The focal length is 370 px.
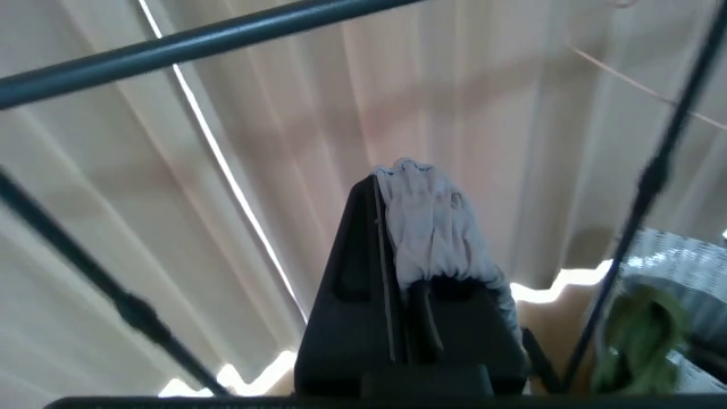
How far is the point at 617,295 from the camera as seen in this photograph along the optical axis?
2.201 ft

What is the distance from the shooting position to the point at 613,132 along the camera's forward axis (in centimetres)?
80.3

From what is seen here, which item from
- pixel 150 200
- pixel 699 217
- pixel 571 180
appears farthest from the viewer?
pixel 699 217

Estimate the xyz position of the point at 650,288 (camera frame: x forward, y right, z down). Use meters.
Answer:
(0.612, 0.490, 0.137)

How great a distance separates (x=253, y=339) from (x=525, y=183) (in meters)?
0.842

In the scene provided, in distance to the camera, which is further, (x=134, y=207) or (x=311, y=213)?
(x=311, y=213)

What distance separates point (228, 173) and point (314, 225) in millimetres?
241

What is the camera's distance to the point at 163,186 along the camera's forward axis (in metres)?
0.691

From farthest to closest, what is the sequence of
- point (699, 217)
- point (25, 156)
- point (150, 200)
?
point (699, 217), point (150, 200), point (25, 156)

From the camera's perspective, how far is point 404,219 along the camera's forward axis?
9.6cm

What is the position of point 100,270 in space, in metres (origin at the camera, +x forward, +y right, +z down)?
(0.390, -0.280, 0.069)

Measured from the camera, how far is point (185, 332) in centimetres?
97.4

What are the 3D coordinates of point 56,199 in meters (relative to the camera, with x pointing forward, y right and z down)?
(0.643, -0.542, -0.014)

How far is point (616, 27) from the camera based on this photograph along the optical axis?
0.644m

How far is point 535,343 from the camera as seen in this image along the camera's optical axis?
107.6 centimetres

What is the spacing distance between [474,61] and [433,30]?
108 mm

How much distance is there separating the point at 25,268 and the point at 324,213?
0.638 metres

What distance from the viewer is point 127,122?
1.976 ft

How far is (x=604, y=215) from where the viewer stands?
98.0cm

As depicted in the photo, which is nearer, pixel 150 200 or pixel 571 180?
pixel 150 200

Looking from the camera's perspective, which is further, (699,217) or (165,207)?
(699,217)

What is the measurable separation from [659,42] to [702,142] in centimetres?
35.7

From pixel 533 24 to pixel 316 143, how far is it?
42.1cm
